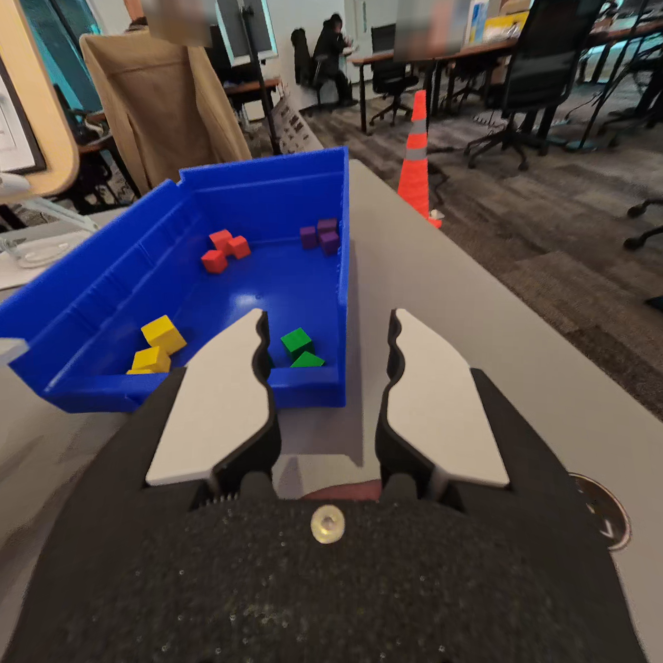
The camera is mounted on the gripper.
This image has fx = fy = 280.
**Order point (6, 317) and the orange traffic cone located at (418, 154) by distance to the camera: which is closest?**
point (6, 317)

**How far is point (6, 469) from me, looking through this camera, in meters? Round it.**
0.21 m

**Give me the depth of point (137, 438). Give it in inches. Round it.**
3 in

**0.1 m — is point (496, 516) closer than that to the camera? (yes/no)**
yes

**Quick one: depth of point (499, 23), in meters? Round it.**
1.94 m

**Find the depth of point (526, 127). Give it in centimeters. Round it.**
253 cm

